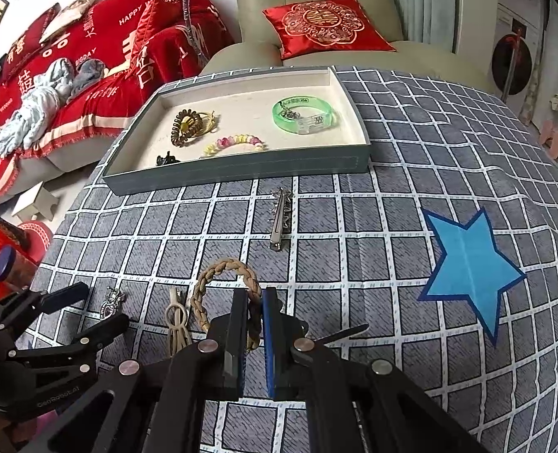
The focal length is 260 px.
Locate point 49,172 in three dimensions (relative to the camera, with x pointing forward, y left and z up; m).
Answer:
(1.026, 1.348, 0.338)

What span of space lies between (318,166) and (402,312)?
14.9 centimetres

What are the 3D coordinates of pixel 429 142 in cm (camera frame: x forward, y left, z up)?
(26.6, -19.0, 10.4)

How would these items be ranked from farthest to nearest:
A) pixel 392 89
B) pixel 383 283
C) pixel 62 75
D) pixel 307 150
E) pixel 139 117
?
1. pixel 62 75
2. pixel 392 89
3. pixel 139 117
4. pixel 307 150
5. pixel 383 283

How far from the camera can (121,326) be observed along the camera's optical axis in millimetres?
161

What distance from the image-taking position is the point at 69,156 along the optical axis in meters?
0.978

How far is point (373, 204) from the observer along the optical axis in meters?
0.221

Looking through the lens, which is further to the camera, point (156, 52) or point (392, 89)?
point (156, 52)

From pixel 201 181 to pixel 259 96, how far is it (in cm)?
19.0

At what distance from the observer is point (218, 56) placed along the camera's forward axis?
0.697 metres

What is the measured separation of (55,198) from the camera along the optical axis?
113.1 cm

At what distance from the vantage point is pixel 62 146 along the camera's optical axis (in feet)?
2.923

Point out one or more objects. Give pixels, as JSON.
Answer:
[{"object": "tan braided rope bracelet", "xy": [226, 277]}, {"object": "pastel bead bracelet", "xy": [233, 141]}, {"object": "translucent green bangle", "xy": [300, 115]}]

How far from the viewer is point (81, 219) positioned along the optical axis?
0.253 meters

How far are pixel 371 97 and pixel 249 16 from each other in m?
0.974

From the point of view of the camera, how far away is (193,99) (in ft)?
1.219

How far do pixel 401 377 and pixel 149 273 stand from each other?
0.208 metres

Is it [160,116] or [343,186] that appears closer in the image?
[343,186]
